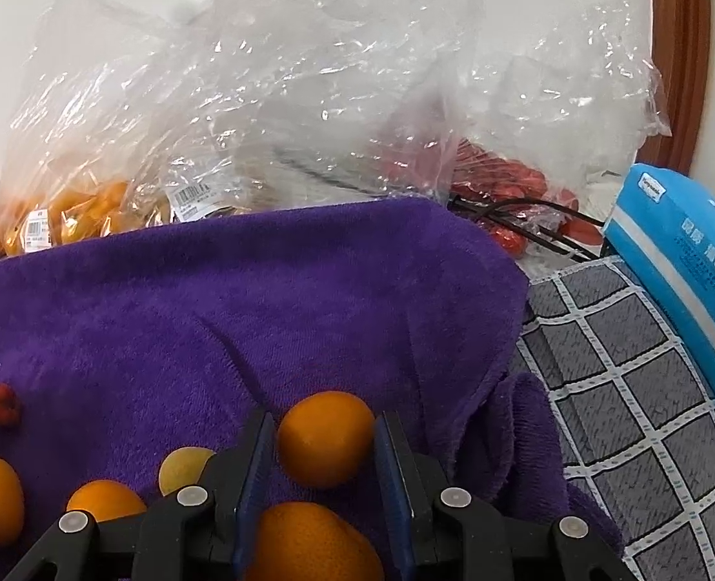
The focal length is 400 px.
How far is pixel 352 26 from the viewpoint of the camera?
166mm

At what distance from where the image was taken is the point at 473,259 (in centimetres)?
17.6

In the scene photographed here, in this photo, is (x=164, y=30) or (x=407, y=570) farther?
(x=164, y=30)

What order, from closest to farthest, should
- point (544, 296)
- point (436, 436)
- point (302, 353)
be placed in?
point (436, 436)
point (302, 353)
point (544, 296)

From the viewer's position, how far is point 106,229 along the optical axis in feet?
0.817

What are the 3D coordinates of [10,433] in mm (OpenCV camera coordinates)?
(-175, 69, 134)

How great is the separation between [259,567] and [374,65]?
0.213 meters

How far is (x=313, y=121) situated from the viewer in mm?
209

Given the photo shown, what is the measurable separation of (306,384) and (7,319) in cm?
21.4

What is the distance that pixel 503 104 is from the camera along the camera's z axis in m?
0.289

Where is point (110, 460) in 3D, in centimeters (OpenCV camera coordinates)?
(-10.2, 7.0, 13.1)

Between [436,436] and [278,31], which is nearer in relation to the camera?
[436,436]

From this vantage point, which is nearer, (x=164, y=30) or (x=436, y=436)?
(x=436, y=436)

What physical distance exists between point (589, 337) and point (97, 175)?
353 millimetres

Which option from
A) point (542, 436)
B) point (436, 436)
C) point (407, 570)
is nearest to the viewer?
point (407, 570)

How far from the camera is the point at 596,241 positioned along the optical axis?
233 millimetres

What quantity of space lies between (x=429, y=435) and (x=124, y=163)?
0.289m

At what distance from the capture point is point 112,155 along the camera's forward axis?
0.258 metres

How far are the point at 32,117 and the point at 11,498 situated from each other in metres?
0.296

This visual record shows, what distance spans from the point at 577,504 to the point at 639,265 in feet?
0.497

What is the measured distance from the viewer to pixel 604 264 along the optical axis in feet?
0.669

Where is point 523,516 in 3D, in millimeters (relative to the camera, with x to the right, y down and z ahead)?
(50, 64, 95)

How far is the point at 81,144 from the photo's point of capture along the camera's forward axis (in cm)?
24.8
